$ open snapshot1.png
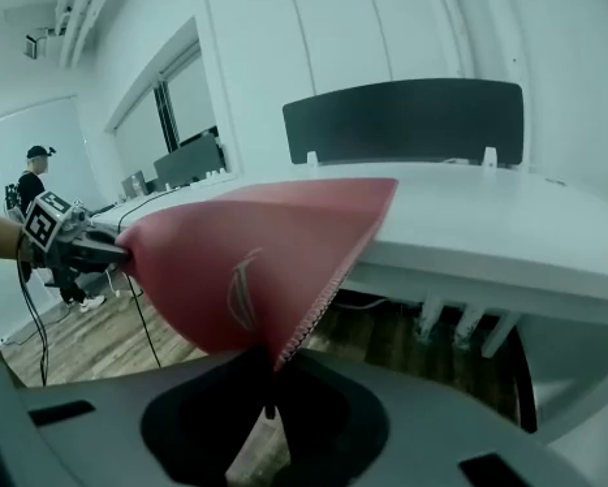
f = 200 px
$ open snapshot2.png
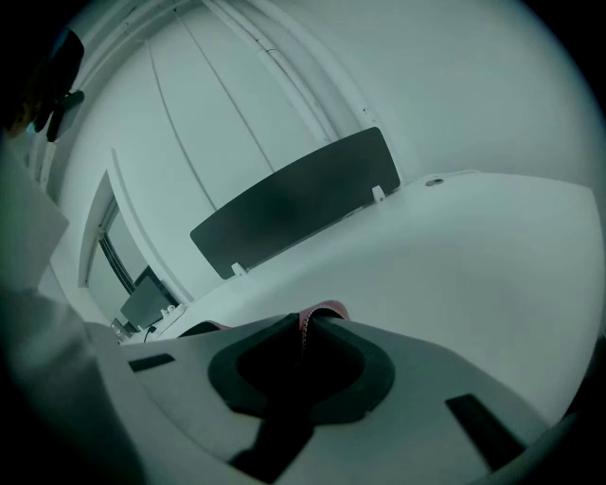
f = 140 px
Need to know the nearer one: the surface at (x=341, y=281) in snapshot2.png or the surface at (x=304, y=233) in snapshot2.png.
the surface at (x=341, y=281) in snapshot2.png

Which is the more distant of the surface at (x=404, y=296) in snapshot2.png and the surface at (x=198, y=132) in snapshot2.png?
the surface at (x=198, y=132) in snapshot2.png

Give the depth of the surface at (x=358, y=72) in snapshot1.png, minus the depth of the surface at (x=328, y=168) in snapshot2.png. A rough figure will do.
17 centimeters

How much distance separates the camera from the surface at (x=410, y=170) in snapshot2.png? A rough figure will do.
51 centimeters

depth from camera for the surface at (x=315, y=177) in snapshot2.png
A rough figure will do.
46 centimeters

